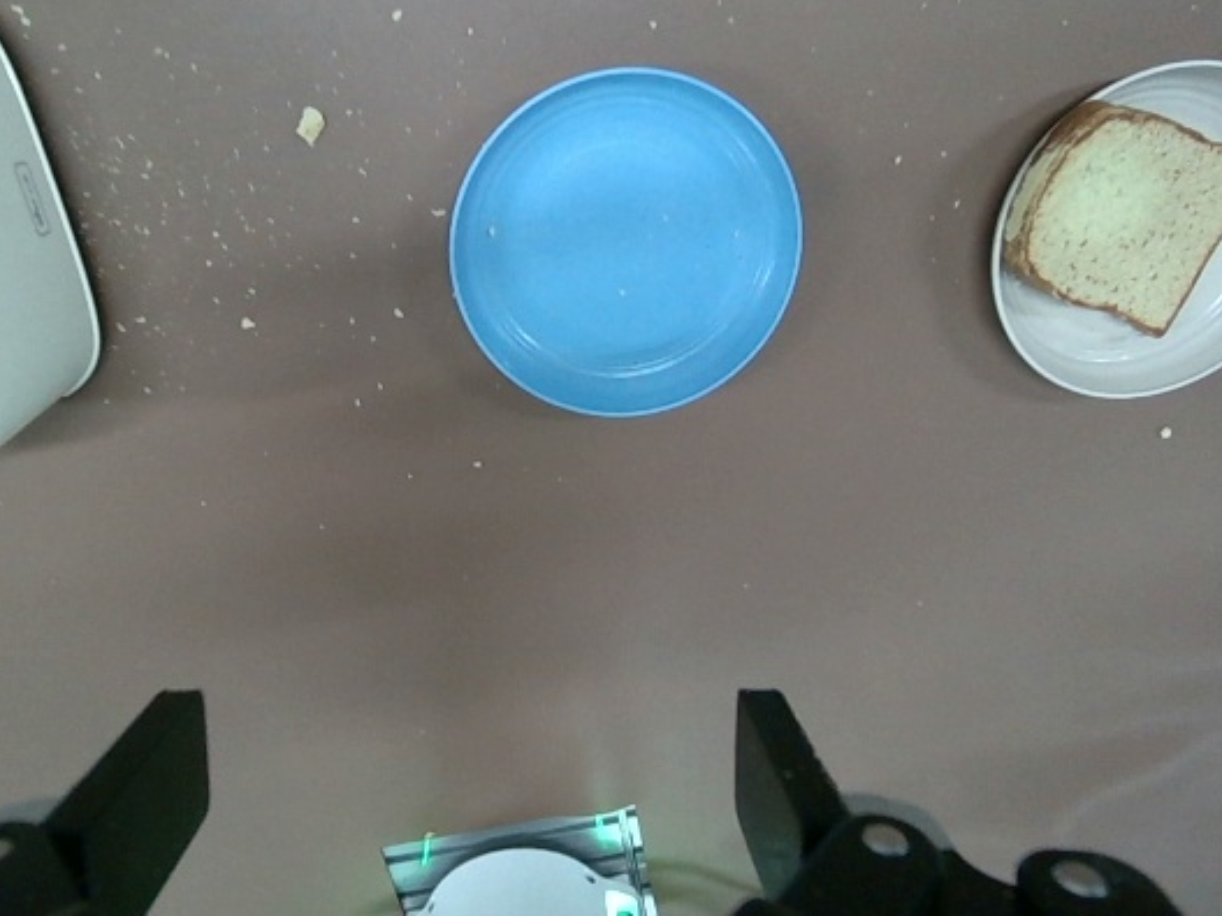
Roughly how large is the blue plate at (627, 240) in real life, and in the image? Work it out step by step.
Physical size: about 19.8 cm
Edge pixels: (448, 242), (801, 242)
Size in the image = 801 - 448 = 353 px
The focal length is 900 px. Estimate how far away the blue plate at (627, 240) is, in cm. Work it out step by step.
Depth = focal length * physical size / size in the image = 900 * 19.8 / 353 = 50.5 cm
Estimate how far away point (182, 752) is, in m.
0.14
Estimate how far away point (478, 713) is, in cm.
63.8
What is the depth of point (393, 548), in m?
0.59
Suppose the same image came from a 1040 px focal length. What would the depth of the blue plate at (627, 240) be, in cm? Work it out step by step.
Depth = focal length * physical size / size in the image = 1040 * 19.8 / 353 = 58.3 cm
